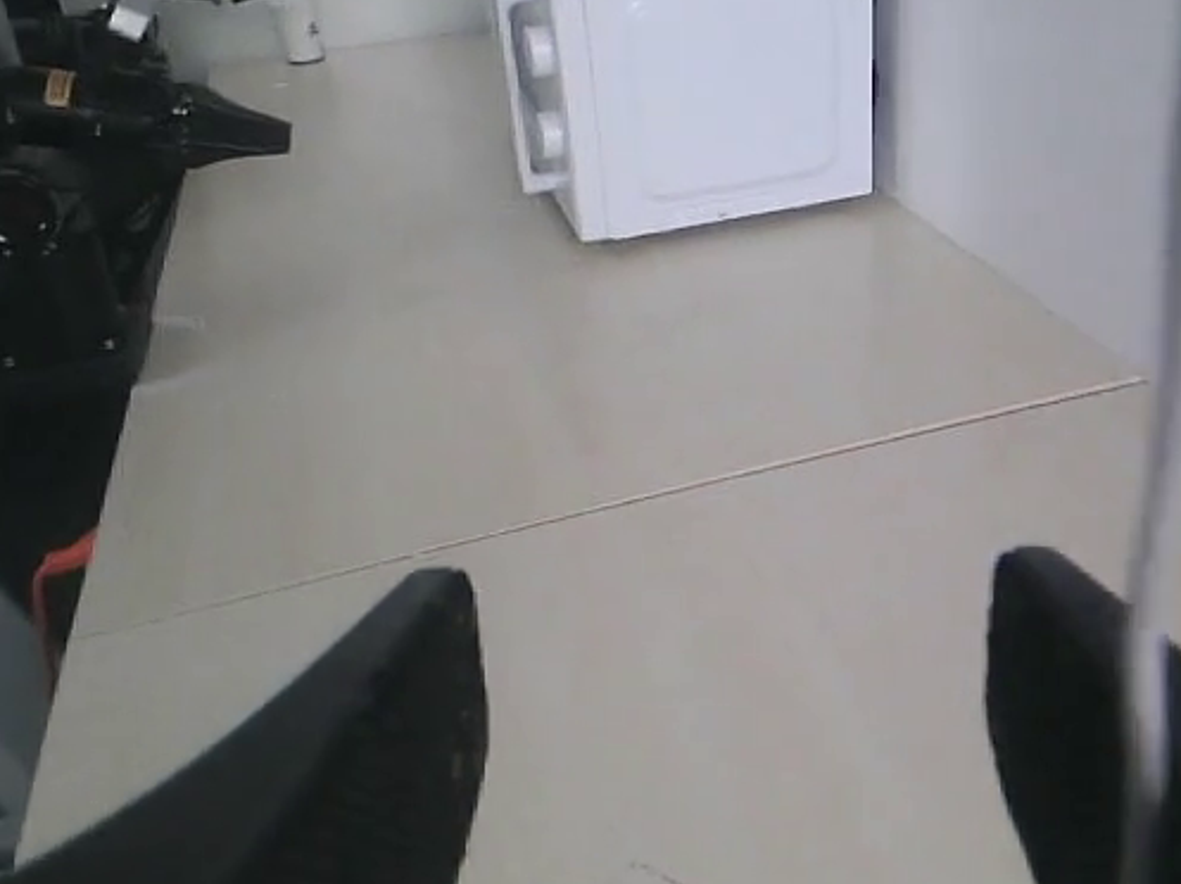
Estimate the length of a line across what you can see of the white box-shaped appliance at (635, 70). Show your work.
Real span ≈ 34.8 cm
Edges: (508, 86), (869, 43)
Span in pixels = √((869 - 508)² + (86 - 43)²) = 364 px
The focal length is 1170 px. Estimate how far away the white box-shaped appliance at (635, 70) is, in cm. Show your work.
Depth = focal length × real span / span in pixels = 1170 × 34.8 / 364 = 111.9 cm
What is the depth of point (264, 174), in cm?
141.0
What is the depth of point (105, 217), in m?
1.09
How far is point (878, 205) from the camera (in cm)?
117.9
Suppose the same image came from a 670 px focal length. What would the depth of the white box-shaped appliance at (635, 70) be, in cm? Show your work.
Depth = focal length × real span / span in pixels = 670 × 34.8 / 364 = 64.1 cm
